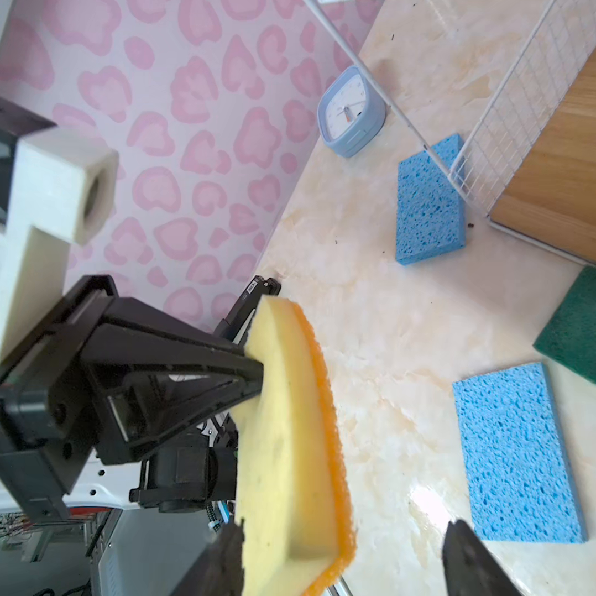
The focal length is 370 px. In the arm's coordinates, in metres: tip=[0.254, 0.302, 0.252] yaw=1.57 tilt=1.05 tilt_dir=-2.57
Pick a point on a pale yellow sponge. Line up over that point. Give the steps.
Pale yellow sponge: pixel (294, 502)
Spot straight below the gripper: (575, 506)
Error right in the image: about -0.021 m
Error up in the image: about 0.007 m
Image right, in the arm's axes = (cos(yaw), sin(yaw)) = (cos(1.57), sin(1.57)) = (0.001, 1.000)
Image up, in the arm's axes = (-sin(yaw), cos(yaw)) = (-1.000, 0.001)
Move = error right * image right + error up * image up = -0.021 * (0.001, 1.000) + 0.007 * (-1.000, 0.001) = (-0.007, -0.021) m
New position = tip + move = (0.254, 0.302) + (-0.007, -0.021) = (0.247, 0.281) m
Distance to move = sqrt((-0.007)^2 + (-0.021)^2) = 0.022 m
Lined up before moving (within 0.02 m)? 0.022 >= 0.02, so no
